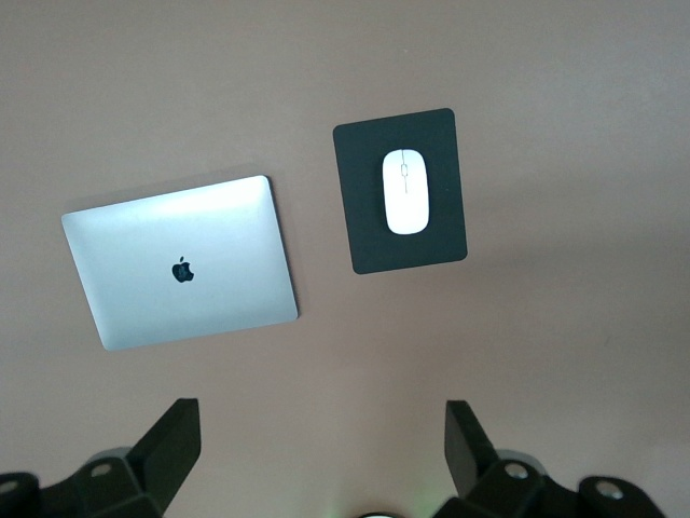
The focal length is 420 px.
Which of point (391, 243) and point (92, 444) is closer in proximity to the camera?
point (391, 243)

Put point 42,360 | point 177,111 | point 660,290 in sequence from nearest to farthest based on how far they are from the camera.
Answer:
1. point 177,111
2. point 660,290
3. point 42,360

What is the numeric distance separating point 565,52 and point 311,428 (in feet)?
2.12

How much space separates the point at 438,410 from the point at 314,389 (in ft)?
0.64

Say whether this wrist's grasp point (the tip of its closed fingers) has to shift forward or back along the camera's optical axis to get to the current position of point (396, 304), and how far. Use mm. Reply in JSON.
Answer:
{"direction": "forward", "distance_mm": 449}

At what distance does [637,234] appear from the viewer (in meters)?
0.58

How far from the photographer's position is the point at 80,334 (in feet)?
2.08

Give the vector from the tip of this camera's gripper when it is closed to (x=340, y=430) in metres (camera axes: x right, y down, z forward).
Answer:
(-0.003, 0.200, 0.494)

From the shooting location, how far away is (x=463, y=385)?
63.9cm

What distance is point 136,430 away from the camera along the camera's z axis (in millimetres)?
666

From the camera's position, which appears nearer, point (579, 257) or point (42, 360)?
point (579, 257)

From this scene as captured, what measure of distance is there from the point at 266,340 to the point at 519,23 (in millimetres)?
553

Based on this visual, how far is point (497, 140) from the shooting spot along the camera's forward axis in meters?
0.56

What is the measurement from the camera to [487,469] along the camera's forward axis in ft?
0.36

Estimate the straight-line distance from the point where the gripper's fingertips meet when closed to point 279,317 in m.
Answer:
0.46

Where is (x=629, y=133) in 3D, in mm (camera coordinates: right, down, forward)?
(377, -175, 557)

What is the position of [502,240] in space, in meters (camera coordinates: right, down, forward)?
(0.219, -0.033, 0.591)

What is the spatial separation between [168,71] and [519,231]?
525 millimetres

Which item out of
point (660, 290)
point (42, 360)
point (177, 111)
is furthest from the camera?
point (42, 360)

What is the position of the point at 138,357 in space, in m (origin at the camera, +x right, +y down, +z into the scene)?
(-0.323, 0.145, 0.639)

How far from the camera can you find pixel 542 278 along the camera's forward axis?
601 millimetres

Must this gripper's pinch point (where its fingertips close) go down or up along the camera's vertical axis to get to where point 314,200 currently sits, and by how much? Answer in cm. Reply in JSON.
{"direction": "up", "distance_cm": 15.1}

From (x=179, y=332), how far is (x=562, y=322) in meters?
0.57

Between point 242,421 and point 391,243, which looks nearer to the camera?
point 391,243

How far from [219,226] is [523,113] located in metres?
0.44

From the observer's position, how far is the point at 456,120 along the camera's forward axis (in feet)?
1.83

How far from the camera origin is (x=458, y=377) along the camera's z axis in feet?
2.09
